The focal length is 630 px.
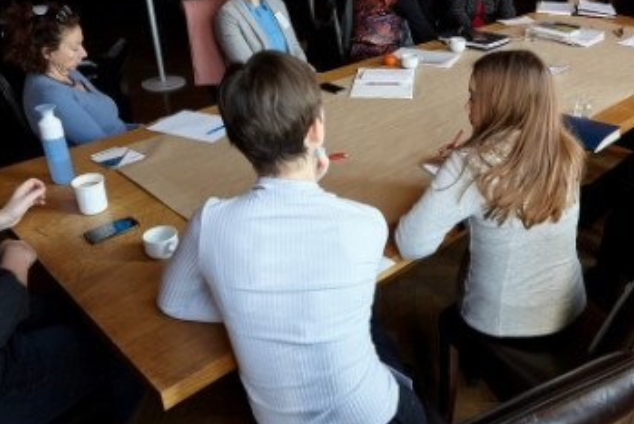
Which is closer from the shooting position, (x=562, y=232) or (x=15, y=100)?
(x=562, y=232)

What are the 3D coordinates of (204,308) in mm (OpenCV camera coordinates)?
(-199, 172, 1196)

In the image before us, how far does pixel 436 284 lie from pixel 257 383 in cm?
146

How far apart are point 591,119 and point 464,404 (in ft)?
3.22

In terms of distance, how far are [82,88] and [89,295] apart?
1.18 metres

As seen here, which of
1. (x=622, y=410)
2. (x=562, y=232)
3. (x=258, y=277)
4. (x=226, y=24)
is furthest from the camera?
(x=226, y=24)

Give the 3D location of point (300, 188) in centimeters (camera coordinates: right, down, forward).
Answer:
(-2, -4, 101)

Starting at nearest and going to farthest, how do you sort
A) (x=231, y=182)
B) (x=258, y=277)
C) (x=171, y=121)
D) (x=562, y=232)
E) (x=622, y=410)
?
(x=622, y=410) < (x=258, y=277) < (x=562, y=232) < (x=231, y=182) < (x=171, y=121)

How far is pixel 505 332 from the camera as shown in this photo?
1.48 meters

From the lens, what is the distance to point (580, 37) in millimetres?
2778

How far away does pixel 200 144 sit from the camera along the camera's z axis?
190cm

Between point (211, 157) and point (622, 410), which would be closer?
point (622, 410)

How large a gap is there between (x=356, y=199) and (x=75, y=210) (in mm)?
687

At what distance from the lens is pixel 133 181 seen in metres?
1.73

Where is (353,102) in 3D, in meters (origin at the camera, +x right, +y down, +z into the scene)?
(0.13, -0.38, 2.16)

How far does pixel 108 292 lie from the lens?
1.30m

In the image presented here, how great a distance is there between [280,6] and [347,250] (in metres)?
2.27

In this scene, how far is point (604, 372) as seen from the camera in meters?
0.71

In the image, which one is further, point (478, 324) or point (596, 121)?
point (596, 121)

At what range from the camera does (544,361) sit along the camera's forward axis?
1.43 m

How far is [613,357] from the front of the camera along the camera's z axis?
0.74m

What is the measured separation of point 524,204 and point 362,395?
514 mm

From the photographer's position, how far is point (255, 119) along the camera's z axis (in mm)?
1007
